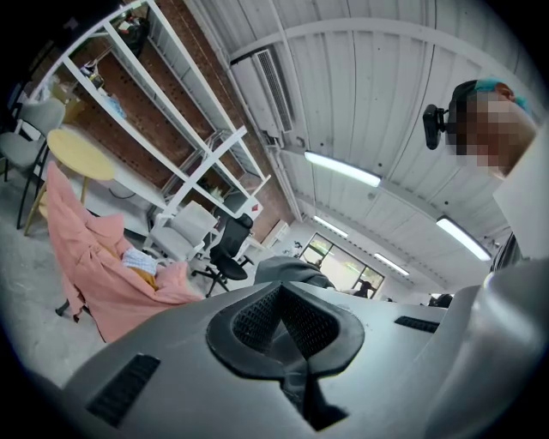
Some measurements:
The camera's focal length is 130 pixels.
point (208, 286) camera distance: 163.8 cm
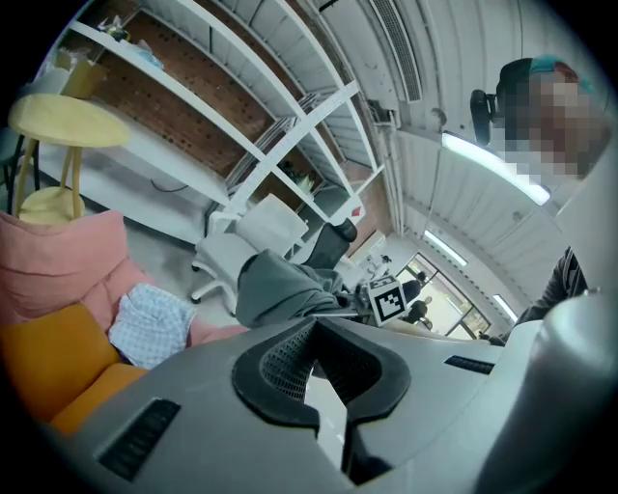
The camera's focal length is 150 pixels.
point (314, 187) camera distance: 205.4 cm
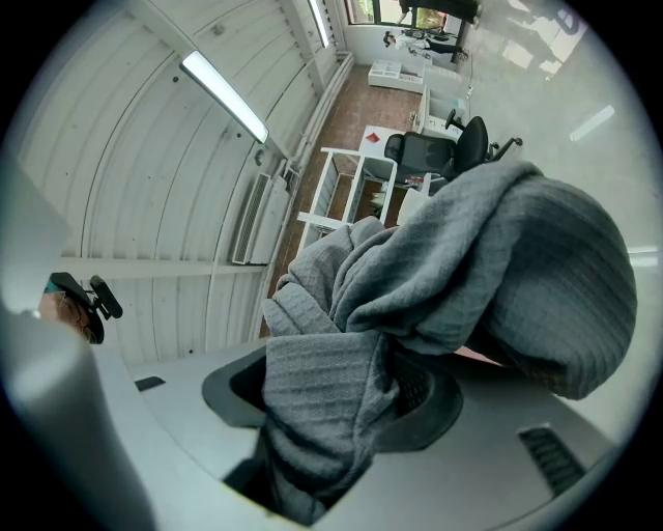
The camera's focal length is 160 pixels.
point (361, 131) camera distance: 240.2 cm
